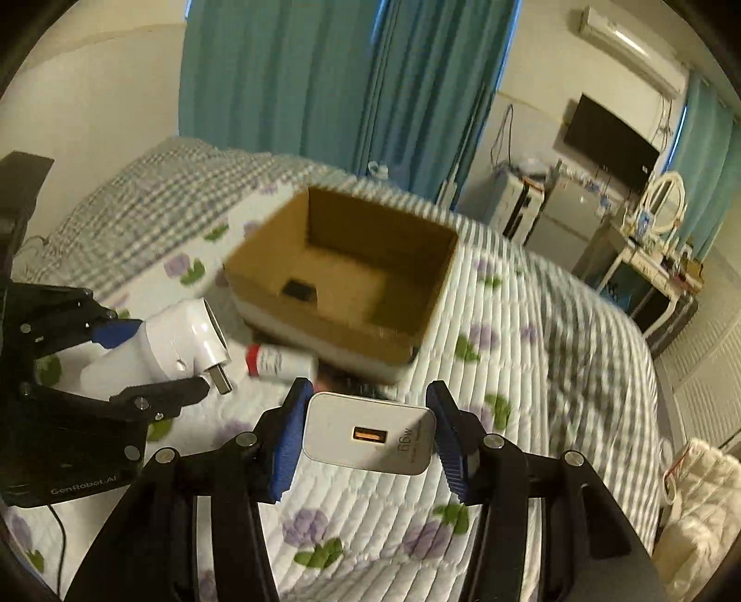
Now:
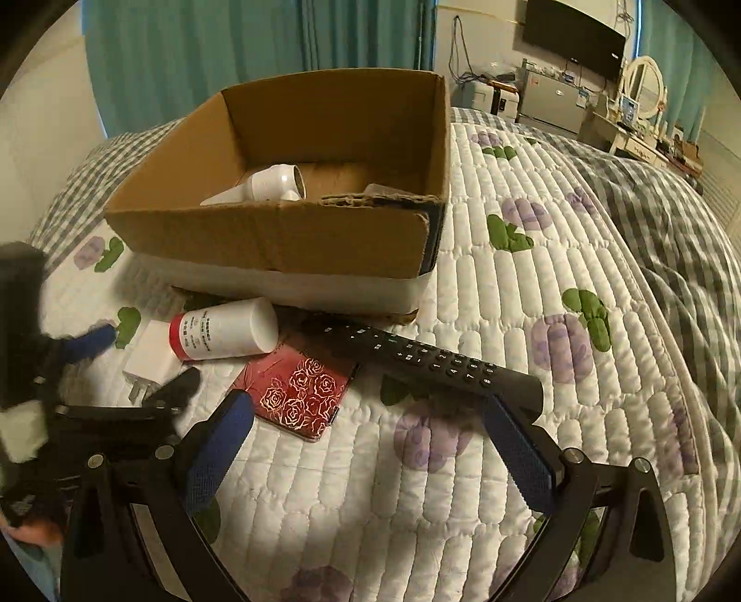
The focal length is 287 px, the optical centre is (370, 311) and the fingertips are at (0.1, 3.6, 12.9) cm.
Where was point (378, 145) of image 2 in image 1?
[403, 258]
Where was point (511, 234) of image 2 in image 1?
[469, 349]
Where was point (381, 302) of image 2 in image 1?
[381, 375]
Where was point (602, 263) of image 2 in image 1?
[522, 381]
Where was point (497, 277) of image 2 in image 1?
[450, 376]
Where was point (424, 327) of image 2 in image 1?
[401, 392]
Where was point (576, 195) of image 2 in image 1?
[528, 328]
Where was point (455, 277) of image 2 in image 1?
[426, 370]
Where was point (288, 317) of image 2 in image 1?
[325, 368]
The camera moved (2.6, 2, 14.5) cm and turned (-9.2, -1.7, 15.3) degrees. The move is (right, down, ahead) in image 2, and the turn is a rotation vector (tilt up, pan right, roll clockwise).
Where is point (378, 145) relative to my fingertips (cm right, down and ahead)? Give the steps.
Same point in image 1: (403, 258)
Lens distortion: too large to triangulate
Estimated depth ≈ 25.6 cm
Right of the camera ≈ 0.8 cm
Down from the camera ≈ -16.9 cm
Offset = (right, down, depth) - fingertips = (0.8, -16.9, 25.6) - (0.1, 3.6, 12.9) = (0.7, -20.5, 12.7) cm
Would the fingertips close on that exact spot? no
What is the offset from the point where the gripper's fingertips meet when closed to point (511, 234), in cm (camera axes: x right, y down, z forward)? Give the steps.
Same point in image 1: (469, 349)
Lens distortion: too large to triangulate
Estimated depth ≈ 20.6 cm
Right of the camera ≈ 11.5 cm
Down from the camera ≈ -6.3 cm
Offset = (right, down, depth) - fingertips = (11.5, -6.3, 20.6) - (0.1, 3.6, 12.9) = (11.4, -9.9, 7.7) cm
Would the fingertips close on that exact spot? no
